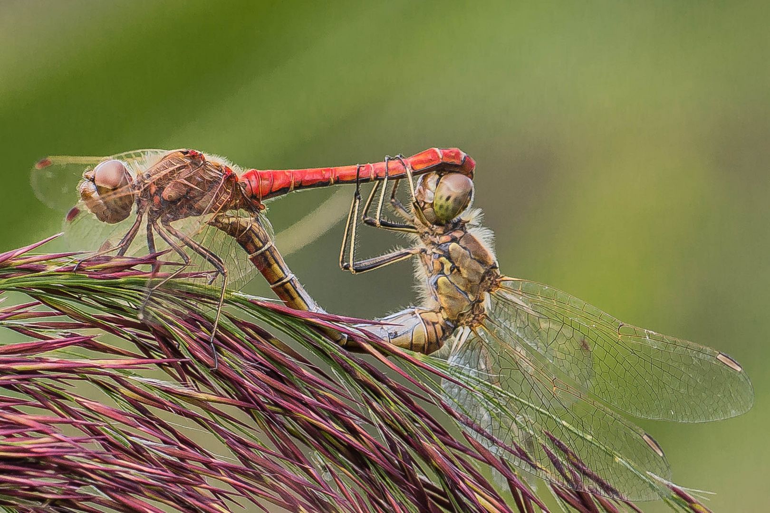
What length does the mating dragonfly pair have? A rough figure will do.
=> Around 0.07 metres
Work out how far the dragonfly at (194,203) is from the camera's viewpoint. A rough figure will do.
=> Around 0.07 metres
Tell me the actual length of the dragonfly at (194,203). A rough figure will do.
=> Around 0.04 metres
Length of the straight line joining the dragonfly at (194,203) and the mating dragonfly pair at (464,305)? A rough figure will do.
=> Around 0.03 metres
